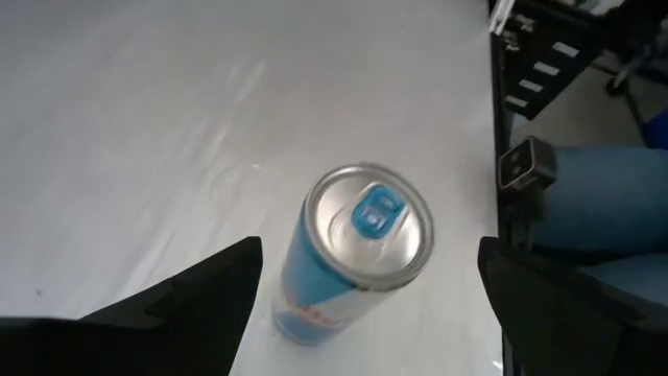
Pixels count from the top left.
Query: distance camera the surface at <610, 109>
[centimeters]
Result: 217.5 cm
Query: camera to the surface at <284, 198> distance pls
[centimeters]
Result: 28.0 cm
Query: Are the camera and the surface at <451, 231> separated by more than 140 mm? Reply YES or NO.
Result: YES
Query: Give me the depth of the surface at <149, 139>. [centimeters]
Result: 27.7 cm
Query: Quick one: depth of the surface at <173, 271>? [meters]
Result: 0.229 m
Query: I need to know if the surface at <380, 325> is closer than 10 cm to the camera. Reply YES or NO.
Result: NO
